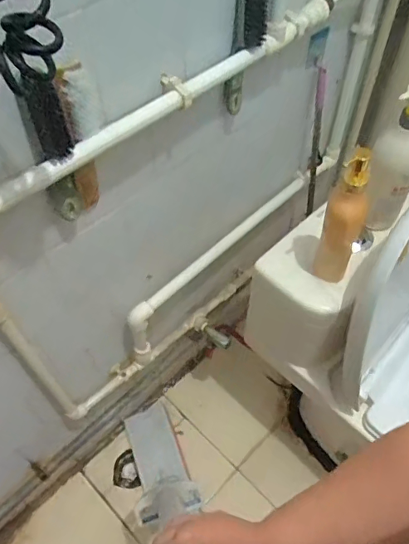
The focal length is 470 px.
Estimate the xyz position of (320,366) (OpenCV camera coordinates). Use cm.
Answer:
(22.7, 18.6, 90.5)

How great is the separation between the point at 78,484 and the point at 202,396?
40.6 cm

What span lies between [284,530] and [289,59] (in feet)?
2.471

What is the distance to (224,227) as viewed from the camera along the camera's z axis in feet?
3.570

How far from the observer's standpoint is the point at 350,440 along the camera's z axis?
1.231 metres

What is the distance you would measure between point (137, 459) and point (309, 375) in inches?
23.77

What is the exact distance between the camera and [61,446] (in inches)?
42.22

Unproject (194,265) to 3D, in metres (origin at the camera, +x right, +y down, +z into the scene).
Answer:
(-0.021, -0.013, 1.038)

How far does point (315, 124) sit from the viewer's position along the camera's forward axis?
106.2cm

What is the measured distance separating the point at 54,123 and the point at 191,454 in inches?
39.76

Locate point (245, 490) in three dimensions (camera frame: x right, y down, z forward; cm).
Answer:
(11.0, 58.9, 123.7)

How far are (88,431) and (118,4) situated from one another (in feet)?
2.915

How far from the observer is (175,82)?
0.669 m

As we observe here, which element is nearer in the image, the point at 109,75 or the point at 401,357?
the point at 109,75

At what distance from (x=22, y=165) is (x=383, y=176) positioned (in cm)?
54.8

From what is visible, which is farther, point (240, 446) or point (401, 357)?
point (240, 446)

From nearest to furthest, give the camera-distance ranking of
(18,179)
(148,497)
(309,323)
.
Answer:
(18,179)
(309,323)
(148,497)

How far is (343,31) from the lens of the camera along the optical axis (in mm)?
994

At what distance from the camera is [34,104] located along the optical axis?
20.78 inches

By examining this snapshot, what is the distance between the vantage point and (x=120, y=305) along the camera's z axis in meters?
0.951

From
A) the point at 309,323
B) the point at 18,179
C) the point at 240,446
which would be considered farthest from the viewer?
the point at 240,446

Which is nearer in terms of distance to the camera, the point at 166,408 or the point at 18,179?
the point at 18,179

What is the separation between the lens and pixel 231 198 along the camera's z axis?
41.26 inches
